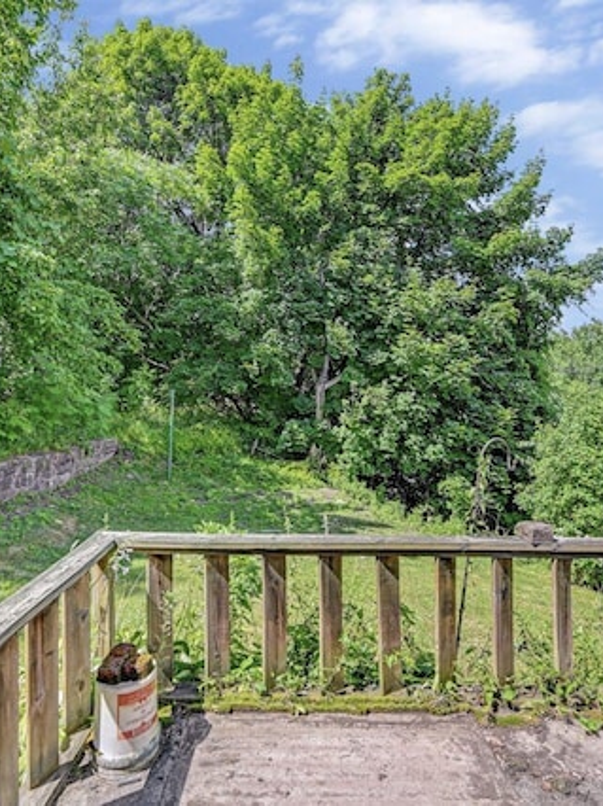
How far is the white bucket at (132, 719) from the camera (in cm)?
191.7
